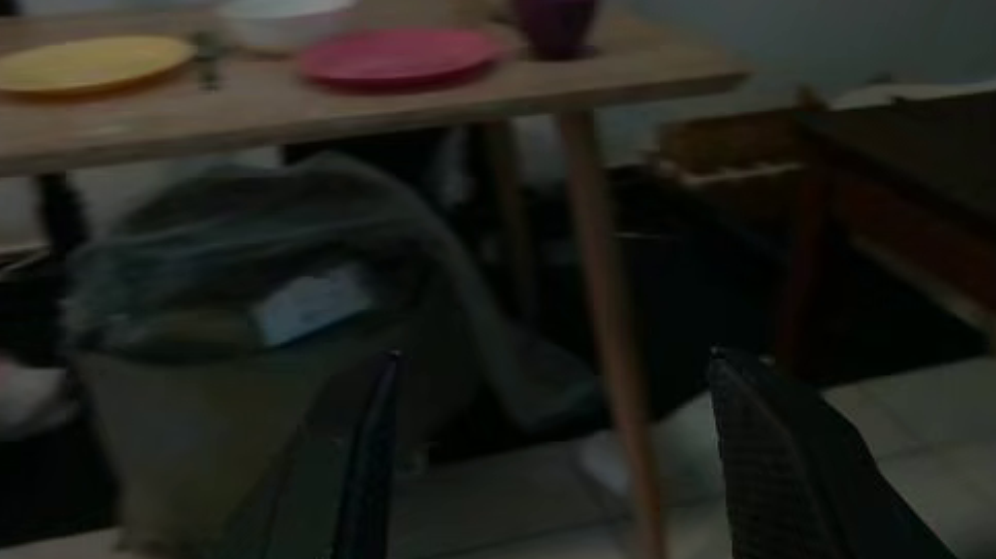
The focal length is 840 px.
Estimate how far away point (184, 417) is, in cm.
92.5
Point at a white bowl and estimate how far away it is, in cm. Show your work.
Location: (289, 19)
Opposite edges: (225, 22), (347, 22)
Apparent size = 347 - 225 = 122 px
Actual size ≈ 12.5 cm
Distance = focal length × actual size / apparent size = 840 × 12.5 / 122 = 86.1 cm
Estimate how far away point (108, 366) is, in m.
0.930
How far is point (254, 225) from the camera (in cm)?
101.7
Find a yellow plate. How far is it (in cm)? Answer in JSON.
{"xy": [93, 64], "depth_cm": 84.2}
